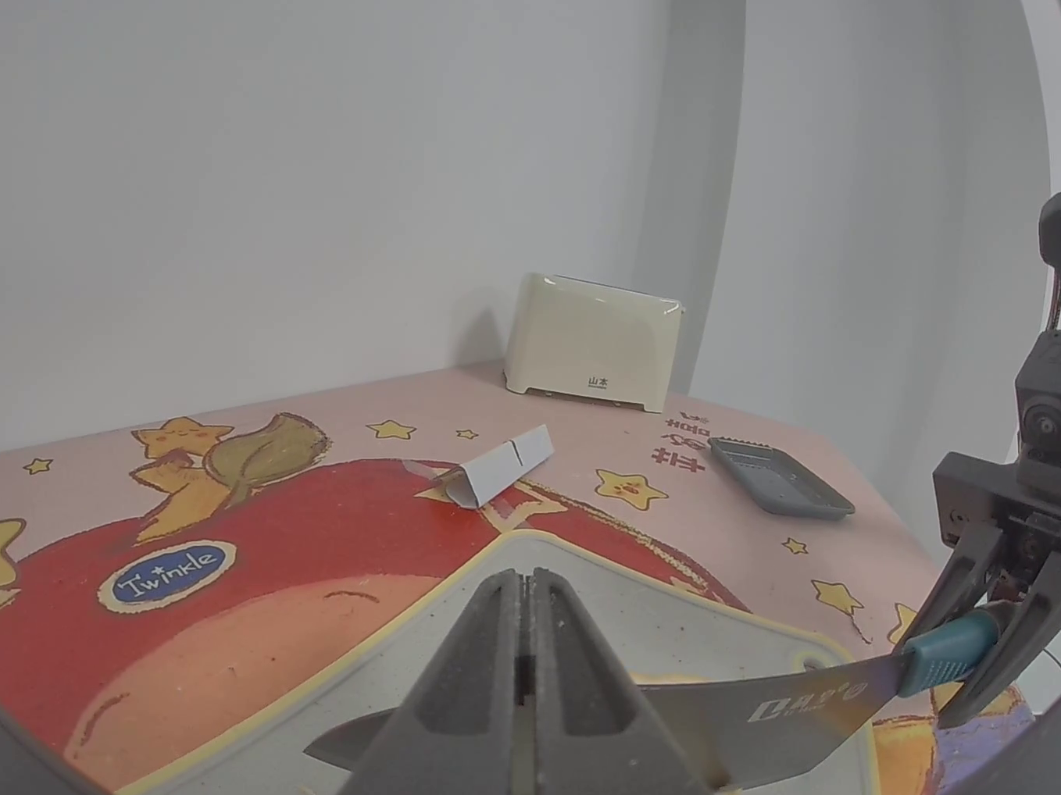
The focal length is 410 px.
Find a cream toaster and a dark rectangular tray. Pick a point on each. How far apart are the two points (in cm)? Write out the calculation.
Cream toaster: pixel (594, 361), depth: about 54.3 cm
Dark rectangular tray: pixel (781, 476), depth: about 39.3 cm
Difference across the image: about 22.6 cm
Depth difference = 54.3 - 39.3 = 15.0 cm
Straight-line distance = sqrt(difference across the image^2 + depth difference^2) = sqrt(22.6^2 + 15.0^2) = 27.1 cm
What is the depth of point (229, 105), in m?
0.236
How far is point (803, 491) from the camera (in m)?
0.358
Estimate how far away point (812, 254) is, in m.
1.088
